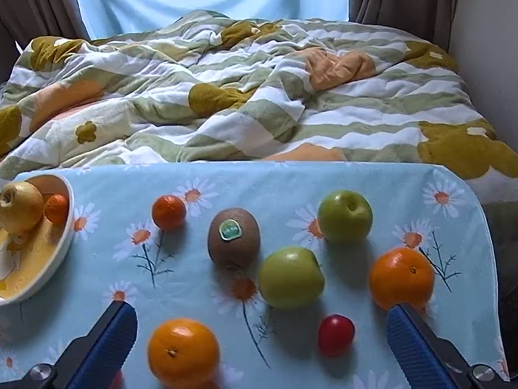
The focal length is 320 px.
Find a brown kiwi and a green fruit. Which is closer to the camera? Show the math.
Brown kiwi: at (236, 253), depth ≈ 27.8 cm
Green fruit: at (290, 279), depth ≈ 24.1 cm
Compare the depths: 24.1 < 27.8
Closer: green fruit
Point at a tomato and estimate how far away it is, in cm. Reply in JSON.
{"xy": [336, 333], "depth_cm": 23.3}
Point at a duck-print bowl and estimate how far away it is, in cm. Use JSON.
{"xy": [11, 267], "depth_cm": 31.7}
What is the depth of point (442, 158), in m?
0.49
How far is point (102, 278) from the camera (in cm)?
30.8
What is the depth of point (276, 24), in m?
1.00
